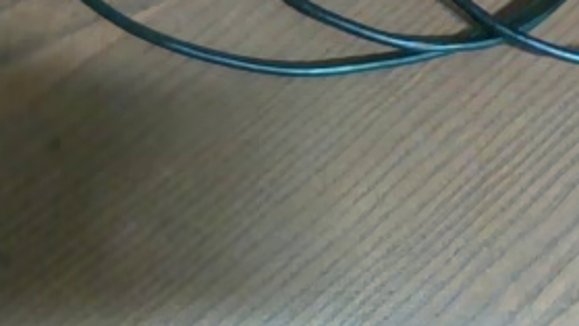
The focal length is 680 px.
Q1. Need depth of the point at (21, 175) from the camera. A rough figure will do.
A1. 8 in

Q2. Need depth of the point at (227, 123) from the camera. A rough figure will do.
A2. 9 in

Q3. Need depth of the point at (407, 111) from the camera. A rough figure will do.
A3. 9 in

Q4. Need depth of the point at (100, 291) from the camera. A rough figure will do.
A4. 8 in

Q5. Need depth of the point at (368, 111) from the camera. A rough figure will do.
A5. 9 in

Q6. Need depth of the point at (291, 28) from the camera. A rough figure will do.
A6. 9 in

